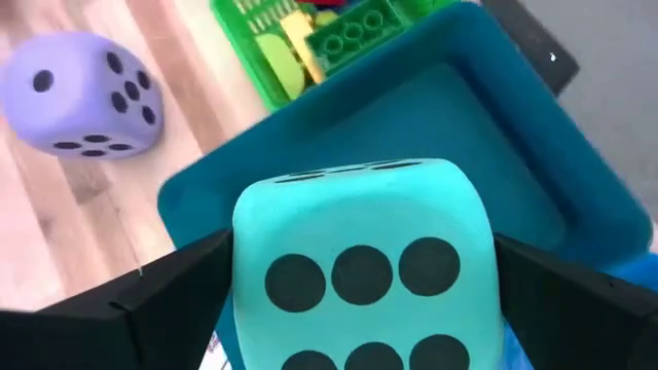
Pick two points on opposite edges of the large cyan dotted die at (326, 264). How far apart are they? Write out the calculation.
True span ≈ 7.2 cm
Opposite edges: (234, 264), (496, 264)
Span in pixels = 496 - 234 = 262 px
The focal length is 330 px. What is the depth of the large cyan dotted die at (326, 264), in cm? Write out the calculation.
Depth = focal length * true span / span in pixels = 330 * 7.2 / 262 = 9.1 cm
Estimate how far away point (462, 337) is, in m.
0.09
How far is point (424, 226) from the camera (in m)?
0.09
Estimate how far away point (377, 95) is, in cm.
27.2
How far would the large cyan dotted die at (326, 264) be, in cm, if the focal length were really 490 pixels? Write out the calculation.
Depth = focal length * true span / span in pixels = 490 * 7.2 / 262 = 13.5 cm
